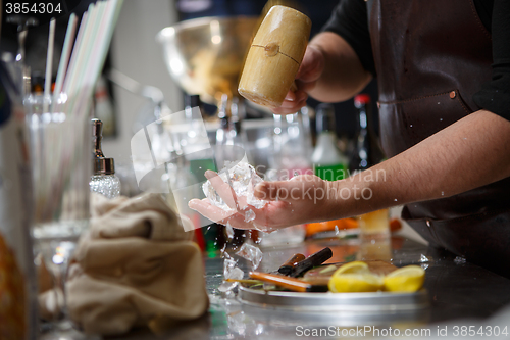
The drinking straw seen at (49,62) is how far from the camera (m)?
Approximately 0.69 m.
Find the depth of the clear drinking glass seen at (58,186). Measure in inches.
24 in or so.
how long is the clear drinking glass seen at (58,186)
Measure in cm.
I'd put the clear drinking glass seen at (58,186) at 21 cm.
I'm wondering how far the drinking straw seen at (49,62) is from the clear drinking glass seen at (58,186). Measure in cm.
Looks like 16 cm.
